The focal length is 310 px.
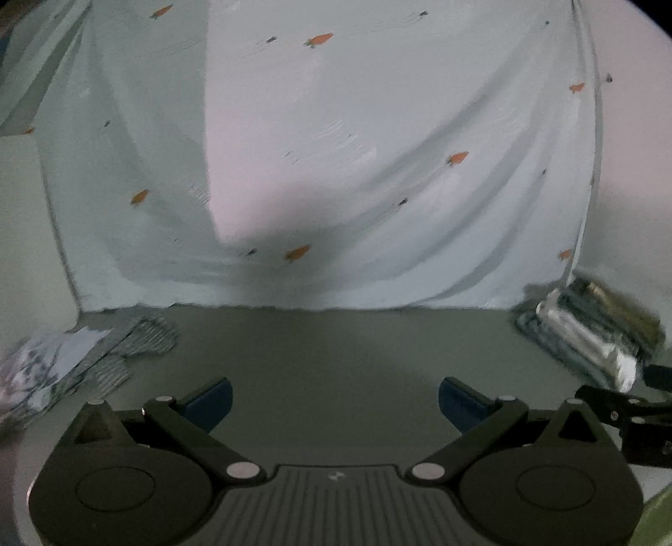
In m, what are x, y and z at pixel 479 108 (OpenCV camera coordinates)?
(0.390, -0.526, 0.661)

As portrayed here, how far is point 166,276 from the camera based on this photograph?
80.1cm

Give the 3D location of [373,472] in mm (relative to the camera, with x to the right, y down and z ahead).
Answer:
(8, 37, 60)

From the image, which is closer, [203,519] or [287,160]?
[203,519]

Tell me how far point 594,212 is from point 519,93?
18.51 inches

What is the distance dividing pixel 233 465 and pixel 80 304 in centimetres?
102.4

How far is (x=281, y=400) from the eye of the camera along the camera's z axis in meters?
0.54

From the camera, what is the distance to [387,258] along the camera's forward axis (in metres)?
0.82

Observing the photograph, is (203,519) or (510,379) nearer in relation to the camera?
(203,519)

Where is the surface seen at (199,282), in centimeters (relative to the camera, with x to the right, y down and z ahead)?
(-37.9, -5.7, 81.9)

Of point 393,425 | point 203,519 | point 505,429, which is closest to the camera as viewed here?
point 203,519

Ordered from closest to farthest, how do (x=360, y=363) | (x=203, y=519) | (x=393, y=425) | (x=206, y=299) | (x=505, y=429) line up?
(x=203, y=519)
(x=505, y=429)
(x=393, y=425)
(x=360, y=363)
(x=206, y=299)

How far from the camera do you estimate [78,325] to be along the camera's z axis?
0.68 metres

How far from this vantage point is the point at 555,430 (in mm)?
68

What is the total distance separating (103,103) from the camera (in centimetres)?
55.9

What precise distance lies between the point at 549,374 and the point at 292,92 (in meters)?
0.92

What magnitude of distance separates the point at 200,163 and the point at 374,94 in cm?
47.0

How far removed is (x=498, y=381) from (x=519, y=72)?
86.0 centimetres

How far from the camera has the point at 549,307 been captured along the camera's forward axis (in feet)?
2.26

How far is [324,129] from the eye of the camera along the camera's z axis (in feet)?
2.22

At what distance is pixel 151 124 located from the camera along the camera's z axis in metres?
0.62

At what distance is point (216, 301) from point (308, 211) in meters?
0.36
